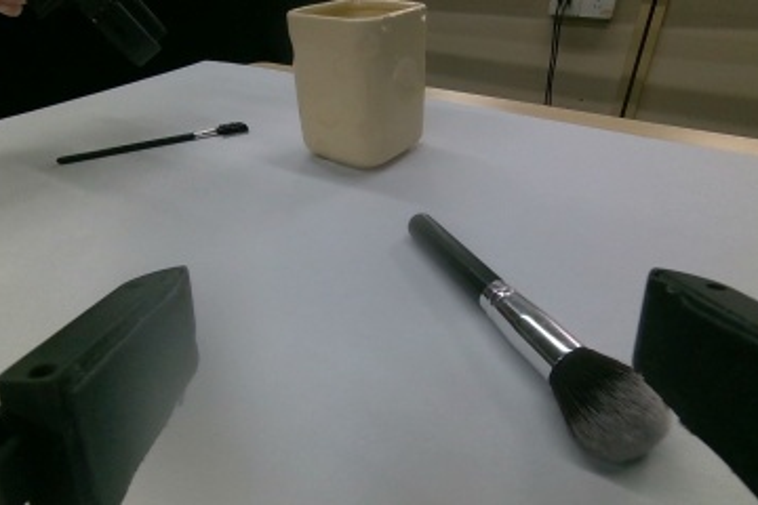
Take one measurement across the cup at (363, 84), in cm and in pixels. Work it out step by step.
Actual span ≈ 9.7 cm
Edge pixels: (295, 84), (424, 84)
Span in pixels = 424 − 295 = 129 px
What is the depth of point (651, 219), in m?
0.285
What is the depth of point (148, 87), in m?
0.577
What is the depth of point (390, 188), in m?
0.332
